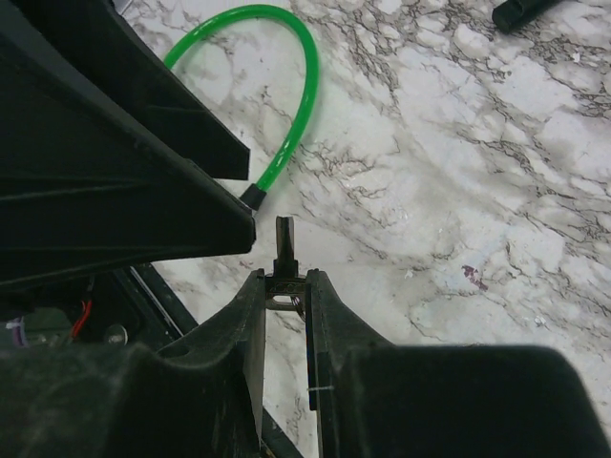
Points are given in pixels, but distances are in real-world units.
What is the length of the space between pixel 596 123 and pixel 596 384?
19.6cm

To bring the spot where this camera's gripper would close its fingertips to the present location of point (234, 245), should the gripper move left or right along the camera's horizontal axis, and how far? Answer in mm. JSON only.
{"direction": "left", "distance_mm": 17}

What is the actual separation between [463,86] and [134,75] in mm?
283

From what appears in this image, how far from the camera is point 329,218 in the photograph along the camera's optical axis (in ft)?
1.13

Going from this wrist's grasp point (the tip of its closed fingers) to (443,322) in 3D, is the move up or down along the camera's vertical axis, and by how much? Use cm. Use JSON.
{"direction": "down", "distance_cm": 5.3}

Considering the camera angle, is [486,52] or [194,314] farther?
[194,314]

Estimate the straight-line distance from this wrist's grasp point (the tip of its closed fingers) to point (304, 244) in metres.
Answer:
0.20

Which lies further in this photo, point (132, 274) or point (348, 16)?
point (132, 274)

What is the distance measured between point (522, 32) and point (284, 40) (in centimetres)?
22.5

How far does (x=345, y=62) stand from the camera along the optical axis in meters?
0.37

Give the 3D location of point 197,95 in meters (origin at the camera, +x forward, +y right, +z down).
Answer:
(0.417, -0.125, -0.152)

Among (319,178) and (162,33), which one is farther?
(162,33)

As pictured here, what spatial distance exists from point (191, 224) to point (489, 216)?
265mm

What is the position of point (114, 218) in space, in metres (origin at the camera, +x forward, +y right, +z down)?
(0.103, -0.054, -0.004)

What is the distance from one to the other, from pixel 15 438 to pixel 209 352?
0.152ft

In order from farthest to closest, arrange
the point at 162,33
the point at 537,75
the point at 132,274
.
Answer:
the point at 162,33
the point at 132,274
the point at 537,75

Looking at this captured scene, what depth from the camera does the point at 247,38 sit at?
0.41 m

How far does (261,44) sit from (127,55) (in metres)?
0.29

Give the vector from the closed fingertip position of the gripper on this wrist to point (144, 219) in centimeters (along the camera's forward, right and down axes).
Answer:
(-4.3, -4.1, -2.3)

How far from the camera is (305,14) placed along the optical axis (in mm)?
392

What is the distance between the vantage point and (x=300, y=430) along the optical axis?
0.32 m

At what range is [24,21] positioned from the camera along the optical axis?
0.266 feet

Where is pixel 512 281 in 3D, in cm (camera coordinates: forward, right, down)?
(29.0, 15.9, 3.8)

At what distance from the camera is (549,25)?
1.030 feet

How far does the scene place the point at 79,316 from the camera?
1.331ft

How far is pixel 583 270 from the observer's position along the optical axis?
0.906 ft

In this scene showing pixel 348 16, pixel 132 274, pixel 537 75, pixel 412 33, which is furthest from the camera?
pixel 132 274
